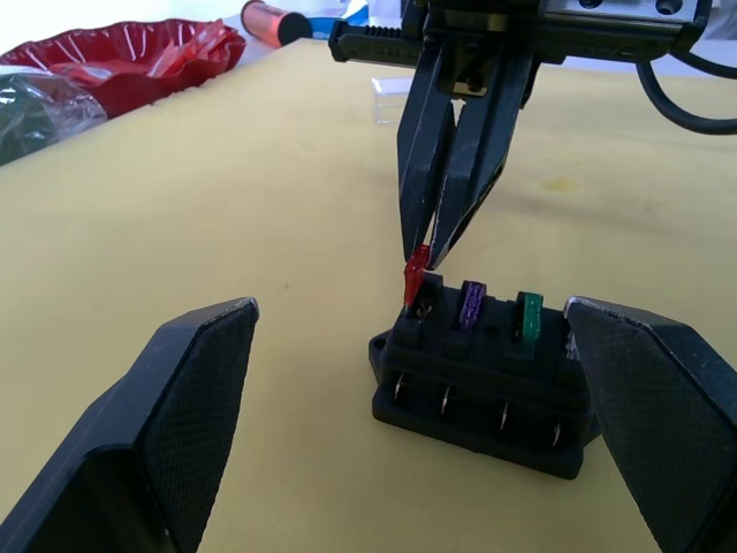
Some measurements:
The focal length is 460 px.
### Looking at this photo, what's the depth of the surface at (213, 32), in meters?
approx. 0.527 m

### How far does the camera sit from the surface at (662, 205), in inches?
approx. 9.8 in

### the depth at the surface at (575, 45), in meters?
approx. 0.137 m

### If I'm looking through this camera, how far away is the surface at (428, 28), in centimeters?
approx. 14.7 cm

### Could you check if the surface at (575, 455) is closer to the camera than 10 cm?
no

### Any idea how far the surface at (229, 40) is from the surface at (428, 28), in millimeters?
approx. 444 mm

